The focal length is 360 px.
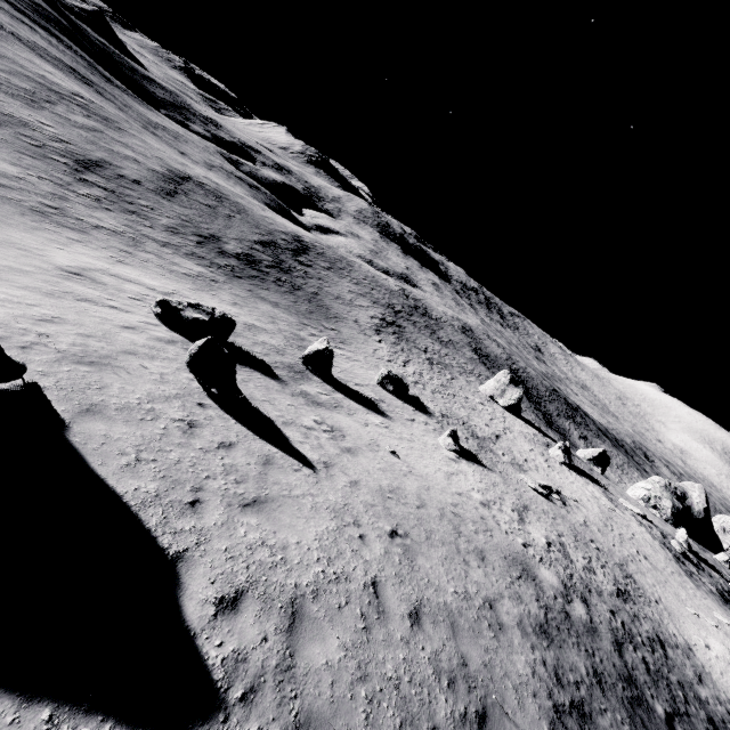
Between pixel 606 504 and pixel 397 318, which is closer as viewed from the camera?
pixel 606 504

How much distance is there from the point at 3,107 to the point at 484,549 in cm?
5082

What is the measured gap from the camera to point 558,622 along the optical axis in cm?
1127

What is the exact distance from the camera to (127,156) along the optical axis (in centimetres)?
4228

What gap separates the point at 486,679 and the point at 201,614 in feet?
19.9

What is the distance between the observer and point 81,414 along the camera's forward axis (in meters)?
7.44

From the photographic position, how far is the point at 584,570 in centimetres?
1669

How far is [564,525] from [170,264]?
31.5 m

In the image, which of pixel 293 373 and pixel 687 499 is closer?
pixel 293 373

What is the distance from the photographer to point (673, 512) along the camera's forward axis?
1884 inches

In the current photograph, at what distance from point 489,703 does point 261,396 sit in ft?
35.7

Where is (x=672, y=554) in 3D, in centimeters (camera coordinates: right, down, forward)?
(2502, 1545, 2970)

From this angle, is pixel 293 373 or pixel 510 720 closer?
pixel 510 720

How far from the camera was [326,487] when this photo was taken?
10.2 meters

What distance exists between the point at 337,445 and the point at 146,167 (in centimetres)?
4736

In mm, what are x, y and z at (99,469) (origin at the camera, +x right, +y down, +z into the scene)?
(-4725, 1860, 6504)

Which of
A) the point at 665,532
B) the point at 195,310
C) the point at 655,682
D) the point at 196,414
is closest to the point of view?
the point at 196,414

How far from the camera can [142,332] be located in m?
13.6

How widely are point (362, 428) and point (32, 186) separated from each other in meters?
25.9

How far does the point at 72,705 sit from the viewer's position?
3.84 m

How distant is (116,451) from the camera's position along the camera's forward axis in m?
7.09

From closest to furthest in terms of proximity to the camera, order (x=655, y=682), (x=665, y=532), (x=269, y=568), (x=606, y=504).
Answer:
(x=269, y=568), (x=655, y=682), (x=606, y=504), (x=665, y=532)

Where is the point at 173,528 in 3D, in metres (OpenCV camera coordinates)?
(-3.29, 2.82, 6.28)
